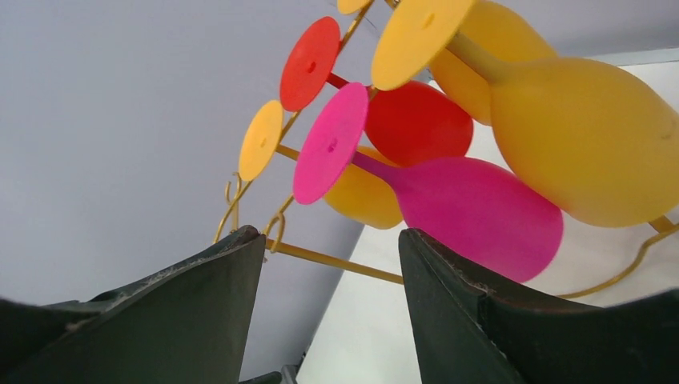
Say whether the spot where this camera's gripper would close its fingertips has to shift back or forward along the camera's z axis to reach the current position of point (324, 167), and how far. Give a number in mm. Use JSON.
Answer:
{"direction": "forward", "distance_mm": 37}

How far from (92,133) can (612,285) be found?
2.345ft

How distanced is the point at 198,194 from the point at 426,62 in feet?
1.881

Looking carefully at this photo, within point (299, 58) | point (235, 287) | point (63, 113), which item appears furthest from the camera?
point (63, 113)

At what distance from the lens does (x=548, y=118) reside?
0.170 m

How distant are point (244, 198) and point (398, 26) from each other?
0.542 metres

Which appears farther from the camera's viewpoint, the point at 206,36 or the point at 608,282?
the point at 206,36

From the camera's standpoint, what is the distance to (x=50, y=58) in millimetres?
498

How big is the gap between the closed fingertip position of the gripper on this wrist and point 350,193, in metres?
0.188

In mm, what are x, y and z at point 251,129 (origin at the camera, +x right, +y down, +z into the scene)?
(-82, -58, 330)

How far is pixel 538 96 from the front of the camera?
168 mm

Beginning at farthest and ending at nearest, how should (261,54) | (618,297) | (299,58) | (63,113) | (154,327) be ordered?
1. (261,54)
2. (63,113)
3. (618,297)
4. (299,58)
5. (154,327)

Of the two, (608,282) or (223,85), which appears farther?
(223,85)

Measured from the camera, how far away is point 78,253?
1.868ft

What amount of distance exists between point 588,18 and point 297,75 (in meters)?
0.402

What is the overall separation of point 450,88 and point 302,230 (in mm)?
513

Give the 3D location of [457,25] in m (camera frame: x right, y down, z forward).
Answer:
(0.044, -0.061, 0.126)

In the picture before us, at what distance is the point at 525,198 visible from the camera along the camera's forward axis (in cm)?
21.7

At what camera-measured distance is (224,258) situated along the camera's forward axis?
10.1 cm

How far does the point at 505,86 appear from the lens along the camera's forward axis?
0.569ft

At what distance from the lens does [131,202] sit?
58.6 cm

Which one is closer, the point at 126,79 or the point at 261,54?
the point at 126,79

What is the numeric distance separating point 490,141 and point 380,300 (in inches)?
12.80

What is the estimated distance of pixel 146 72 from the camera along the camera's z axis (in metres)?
0.551

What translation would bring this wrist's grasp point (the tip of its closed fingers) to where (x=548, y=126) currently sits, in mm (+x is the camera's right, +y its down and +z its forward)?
(108, -50, 22)

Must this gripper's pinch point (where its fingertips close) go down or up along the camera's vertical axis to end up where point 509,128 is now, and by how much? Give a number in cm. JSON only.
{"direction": "up", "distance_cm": 5.1}

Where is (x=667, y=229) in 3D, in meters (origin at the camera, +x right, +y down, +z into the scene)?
(0.275, 0.032, 0.285)
